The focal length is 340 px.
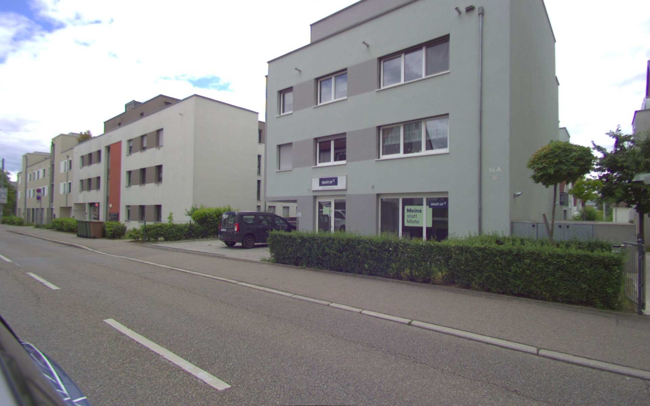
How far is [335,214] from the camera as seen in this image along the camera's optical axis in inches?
595

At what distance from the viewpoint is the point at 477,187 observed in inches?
432

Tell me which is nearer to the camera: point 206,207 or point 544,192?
point 544,192

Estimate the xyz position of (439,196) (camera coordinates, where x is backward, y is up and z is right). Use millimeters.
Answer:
(-11994, 204, 4258)

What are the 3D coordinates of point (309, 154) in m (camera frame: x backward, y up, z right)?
(-15.87, 2.18, -0.47)

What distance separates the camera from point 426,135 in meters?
12.5

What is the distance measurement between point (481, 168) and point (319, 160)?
24.0 feet

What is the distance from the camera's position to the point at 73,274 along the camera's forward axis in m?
8.71

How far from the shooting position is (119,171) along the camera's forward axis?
32.0 m

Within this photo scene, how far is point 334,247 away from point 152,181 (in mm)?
22997

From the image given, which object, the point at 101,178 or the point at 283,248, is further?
the point at 101,178

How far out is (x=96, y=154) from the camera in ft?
120

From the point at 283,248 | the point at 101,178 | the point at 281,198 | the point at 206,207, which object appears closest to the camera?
the point at 283,248

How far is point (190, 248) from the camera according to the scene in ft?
48.8

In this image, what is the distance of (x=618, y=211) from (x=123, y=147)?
323 ft

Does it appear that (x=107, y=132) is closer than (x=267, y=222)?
No

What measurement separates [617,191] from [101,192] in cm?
4201

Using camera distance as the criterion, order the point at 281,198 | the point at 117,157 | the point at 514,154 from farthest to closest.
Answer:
the point at 117,157 > the point at 281,198 > the point at 514,154

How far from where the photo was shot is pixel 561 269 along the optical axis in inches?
222

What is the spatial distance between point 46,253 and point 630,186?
25.8 meters

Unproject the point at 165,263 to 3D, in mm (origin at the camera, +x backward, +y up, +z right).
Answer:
(-11019, -1941, -5039)

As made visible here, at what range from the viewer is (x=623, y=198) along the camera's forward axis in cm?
1610

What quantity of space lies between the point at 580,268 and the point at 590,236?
16.2 ft
